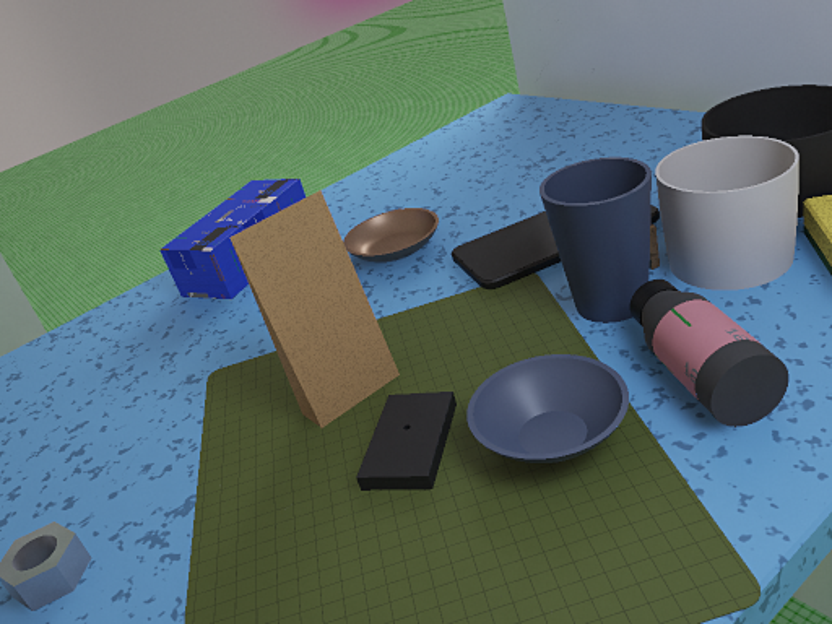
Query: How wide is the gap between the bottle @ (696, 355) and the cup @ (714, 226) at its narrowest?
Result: Approximately 0.04 m.
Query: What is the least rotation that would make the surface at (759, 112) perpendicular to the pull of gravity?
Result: Approximately 87°.
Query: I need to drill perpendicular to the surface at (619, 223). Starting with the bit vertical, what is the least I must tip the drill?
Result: Approximately 83°.
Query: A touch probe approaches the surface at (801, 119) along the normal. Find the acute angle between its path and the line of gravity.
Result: Approximately 84°.
